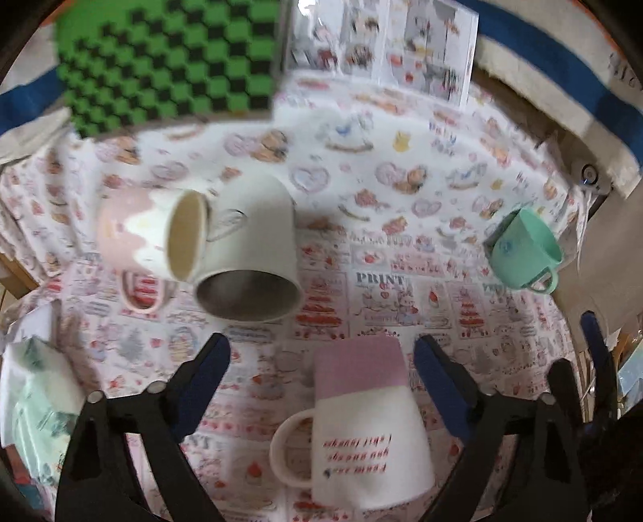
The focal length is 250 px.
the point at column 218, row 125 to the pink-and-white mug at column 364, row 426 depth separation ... 40 mm
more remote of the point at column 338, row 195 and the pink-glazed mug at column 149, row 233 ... the point at column 338, row 195
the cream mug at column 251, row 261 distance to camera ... 143 mm
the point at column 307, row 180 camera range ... 215 mm
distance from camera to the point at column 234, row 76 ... 109 mm
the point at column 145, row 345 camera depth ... 171 mm
